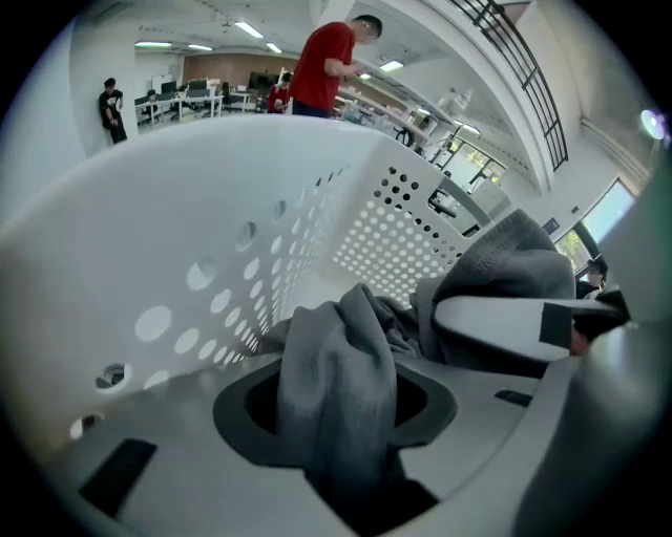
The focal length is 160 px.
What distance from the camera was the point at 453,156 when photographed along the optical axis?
13.601 feet

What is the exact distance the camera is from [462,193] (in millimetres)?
139
